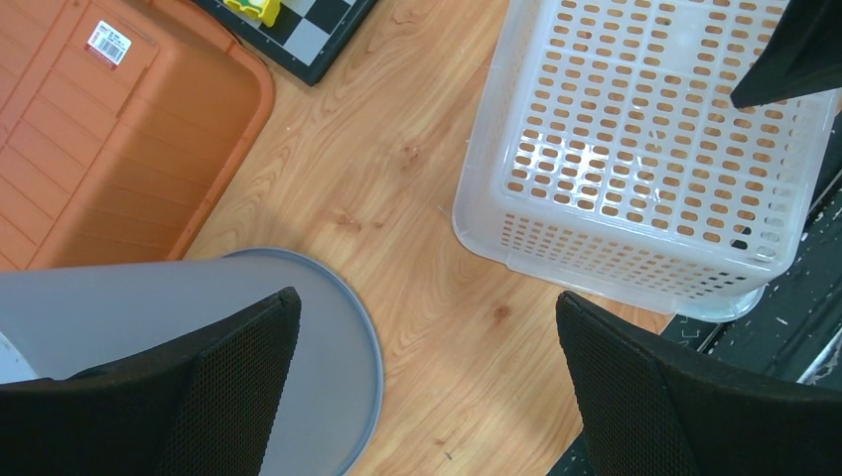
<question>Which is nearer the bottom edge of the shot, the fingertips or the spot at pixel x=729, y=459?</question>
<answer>The spot at pixel x=729, y=459.</answer>
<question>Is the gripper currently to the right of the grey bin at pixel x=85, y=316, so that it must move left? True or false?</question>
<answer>True.</answer>
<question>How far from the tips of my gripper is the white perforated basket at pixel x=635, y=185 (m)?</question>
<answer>0.199 m.</answer>
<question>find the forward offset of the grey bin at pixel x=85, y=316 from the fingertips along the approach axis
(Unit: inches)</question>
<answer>0.4 in.</answer>
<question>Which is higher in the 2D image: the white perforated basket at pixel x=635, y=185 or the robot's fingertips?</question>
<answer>The white perforated basket at pixel x=635, y=185.</answer>
